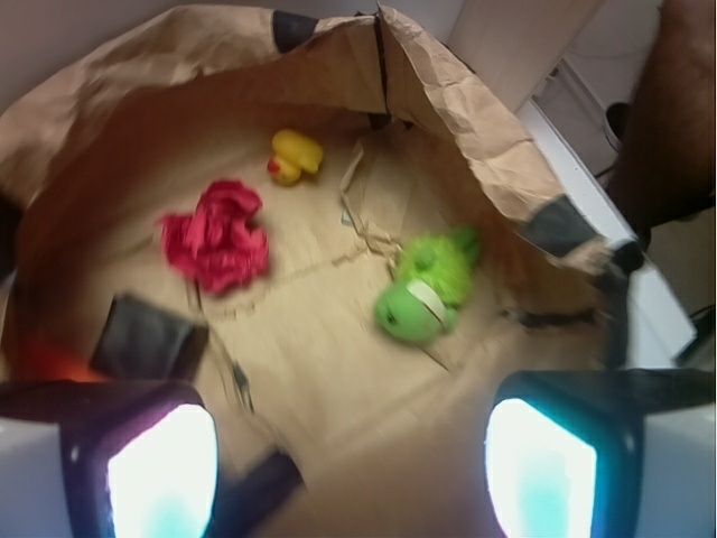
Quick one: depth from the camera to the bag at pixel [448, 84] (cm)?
13.9 cm
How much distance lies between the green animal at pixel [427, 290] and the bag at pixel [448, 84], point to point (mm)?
98 mm
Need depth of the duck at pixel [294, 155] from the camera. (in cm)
21.5 cm
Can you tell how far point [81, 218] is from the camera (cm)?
19.8 cm
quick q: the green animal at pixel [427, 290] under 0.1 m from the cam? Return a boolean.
False
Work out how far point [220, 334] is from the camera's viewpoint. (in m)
0.208 m
